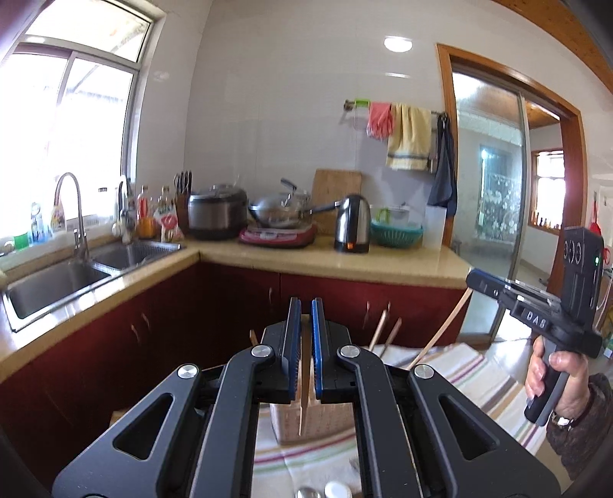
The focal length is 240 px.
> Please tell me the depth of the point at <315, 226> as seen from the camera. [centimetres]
around 117.4 cm
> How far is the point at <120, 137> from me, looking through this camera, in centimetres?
around 97.7 cm
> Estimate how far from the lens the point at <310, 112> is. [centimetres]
around 122.8 cm
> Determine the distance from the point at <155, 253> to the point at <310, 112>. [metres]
around 1.126 m
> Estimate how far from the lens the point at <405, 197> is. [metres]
around 1.233 m
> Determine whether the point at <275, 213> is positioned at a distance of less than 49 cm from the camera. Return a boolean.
false
